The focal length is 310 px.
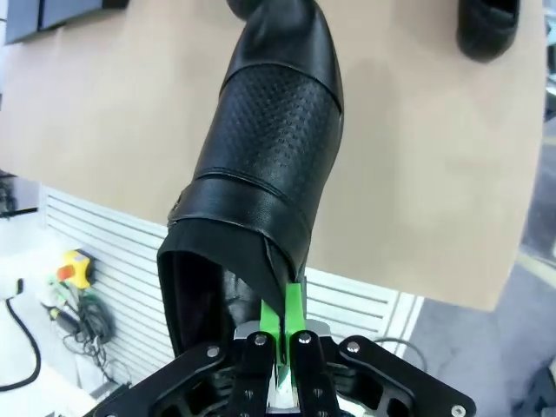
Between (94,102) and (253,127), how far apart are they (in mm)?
493

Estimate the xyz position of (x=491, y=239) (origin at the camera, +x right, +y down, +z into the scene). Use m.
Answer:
(0.262, 0.030, 0.325)

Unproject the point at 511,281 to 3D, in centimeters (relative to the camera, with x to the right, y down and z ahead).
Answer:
(100.2, 28.8, 107.0)

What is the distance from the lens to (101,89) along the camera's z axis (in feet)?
1.553

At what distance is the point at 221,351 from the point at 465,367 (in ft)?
5.117

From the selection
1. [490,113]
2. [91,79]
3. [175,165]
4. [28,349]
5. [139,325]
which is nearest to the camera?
[490,113]

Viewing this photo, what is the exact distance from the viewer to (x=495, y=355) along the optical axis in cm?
112.4

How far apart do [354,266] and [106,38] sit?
572 mm

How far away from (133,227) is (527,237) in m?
1.418

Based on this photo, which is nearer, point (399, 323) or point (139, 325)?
point (399, 323)

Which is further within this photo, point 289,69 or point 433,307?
point 433,307

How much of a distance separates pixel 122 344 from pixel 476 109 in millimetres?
942

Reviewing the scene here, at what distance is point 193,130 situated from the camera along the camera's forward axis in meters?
0.426

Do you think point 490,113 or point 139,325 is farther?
point 139,325

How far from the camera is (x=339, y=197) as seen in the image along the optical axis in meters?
0.378

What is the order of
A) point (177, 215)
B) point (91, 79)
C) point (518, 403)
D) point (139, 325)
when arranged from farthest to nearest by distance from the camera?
point (518, 403) > point (139, 325) > point (91, 79) > point (177, 215)

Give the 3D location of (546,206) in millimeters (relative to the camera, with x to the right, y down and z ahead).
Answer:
(1123, -35, 976)

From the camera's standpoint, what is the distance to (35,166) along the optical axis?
22.49 inches

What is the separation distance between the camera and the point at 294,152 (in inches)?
5.88

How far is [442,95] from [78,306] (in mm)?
954

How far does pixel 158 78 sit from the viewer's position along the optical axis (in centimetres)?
43.2

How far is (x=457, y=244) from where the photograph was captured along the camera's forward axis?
341 mm

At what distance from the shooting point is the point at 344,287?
0.535m
